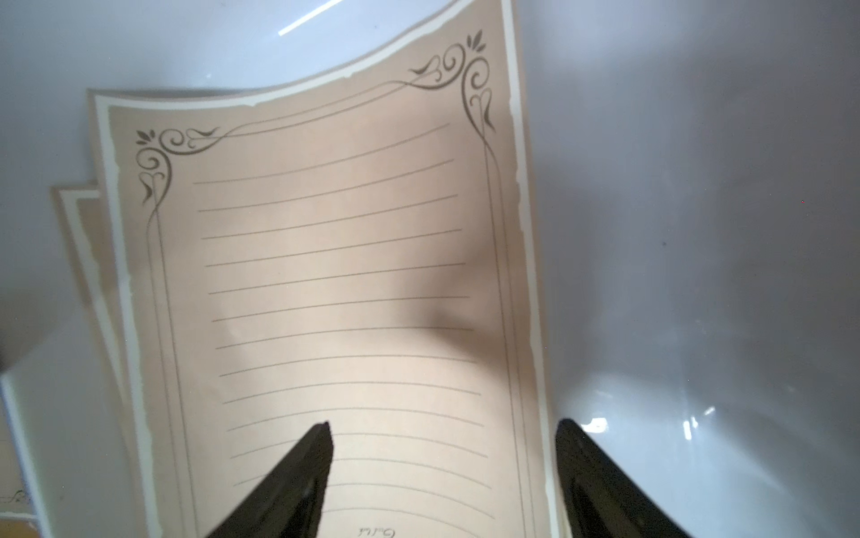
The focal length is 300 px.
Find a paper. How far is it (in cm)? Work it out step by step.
Pixel: (318, 238)
Endpoints: (119, 301), (526, 266)
Size in pixels = sqrt((526 - 119)^2 + (301 - 266)^2) = 409 px
Actual size ≈ 18.3 cm
Distance from the camera = focal length * actual size / size in pixels = 300 * 18.3 / 409 = 13.4 cm
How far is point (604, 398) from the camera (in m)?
0.113
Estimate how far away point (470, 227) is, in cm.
12.0
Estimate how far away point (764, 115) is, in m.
0.092
